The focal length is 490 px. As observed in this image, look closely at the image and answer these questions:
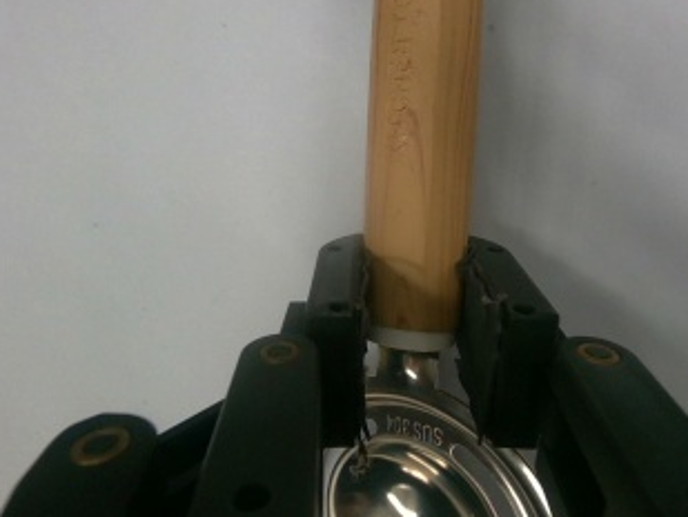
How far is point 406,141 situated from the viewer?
8.9 cm

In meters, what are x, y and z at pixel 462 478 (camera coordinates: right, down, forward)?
(0.021, 0.039, 0.086)

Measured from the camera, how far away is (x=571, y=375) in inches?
2.60

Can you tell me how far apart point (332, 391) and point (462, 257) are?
0.035 meters

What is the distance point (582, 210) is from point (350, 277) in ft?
0.216

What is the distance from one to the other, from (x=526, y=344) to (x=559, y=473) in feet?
0.061

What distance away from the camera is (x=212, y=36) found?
0.144 metres

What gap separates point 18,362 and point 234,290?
75mm

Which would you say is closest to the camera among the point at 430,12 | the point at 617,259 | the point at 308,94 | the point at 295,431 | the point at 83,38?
the point at 295,431

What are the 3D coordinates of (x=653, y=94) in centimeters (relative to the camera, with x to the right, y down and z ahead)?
(7.5, -3.9, 11.3)

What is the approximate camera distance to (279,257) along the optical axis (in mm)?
134

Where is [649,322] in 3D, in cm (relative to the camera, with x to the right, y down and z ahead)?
(7.1, 1.5, 11.0)

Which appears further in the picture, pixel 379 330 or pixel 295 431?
pixel 379 330

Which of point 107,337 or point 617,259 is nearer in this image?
point 617,259

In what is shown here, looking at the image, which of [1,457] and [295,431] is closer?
[295,431]

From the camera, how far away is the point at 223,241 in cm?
13.8

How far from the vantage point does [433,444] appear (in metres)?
0.088

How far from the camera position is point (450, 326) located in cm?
9.1

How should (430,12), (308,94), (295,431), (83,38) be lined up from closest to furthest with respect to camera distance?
1. (295,431)
2. (430,12)
3. (308,94)
4. (83,38)

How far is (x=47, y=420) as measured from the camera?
5.84 inches

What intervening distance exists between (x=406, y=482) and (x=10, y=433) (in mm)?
130

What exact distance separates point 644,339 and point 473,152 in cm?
6.3

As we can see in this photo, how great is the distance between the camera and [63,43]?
157mm
